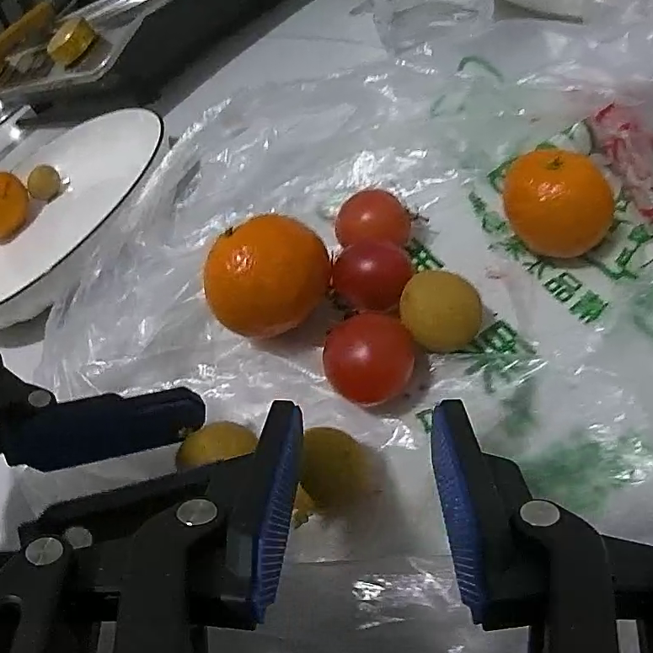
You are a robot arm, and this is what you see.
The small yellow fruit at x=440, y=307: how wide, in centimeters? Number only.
2.6
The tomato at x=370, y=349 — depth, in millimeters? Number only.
147
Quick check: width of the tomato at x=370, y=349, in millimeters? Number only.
27
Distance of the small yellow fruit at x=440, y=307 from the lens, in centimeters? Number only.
15.3
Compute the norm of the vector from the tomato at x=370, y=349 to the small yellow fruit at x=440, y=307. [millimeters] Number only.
25
